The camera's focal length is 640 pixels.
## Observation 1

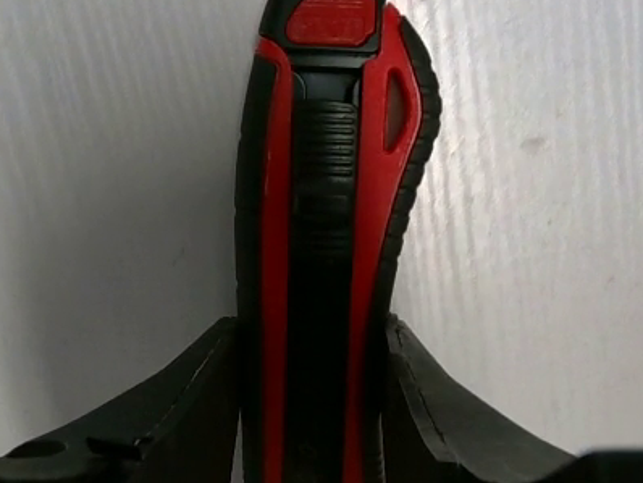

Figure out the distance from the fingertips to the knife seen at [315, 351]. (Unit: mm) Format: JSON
{"estimate_mm": 20}

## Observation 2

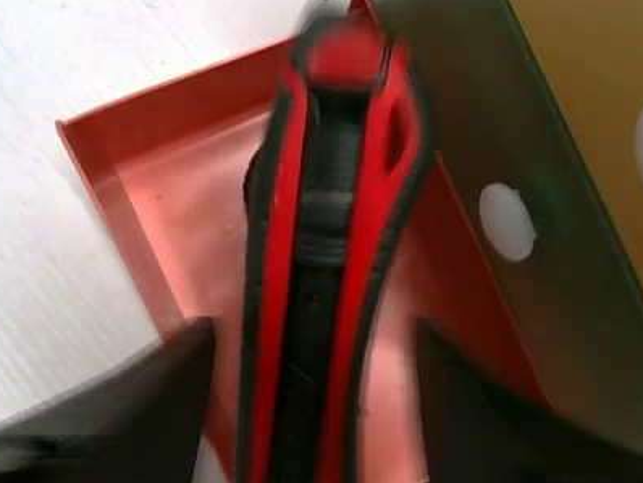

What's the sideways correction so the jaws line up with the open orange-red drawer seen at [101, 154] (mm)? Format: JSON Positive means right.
{"right_mm": -87}

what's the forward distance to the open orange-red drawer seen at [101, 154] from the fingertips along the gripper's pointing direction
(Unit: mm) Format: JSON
{"estimate_mm": 105}

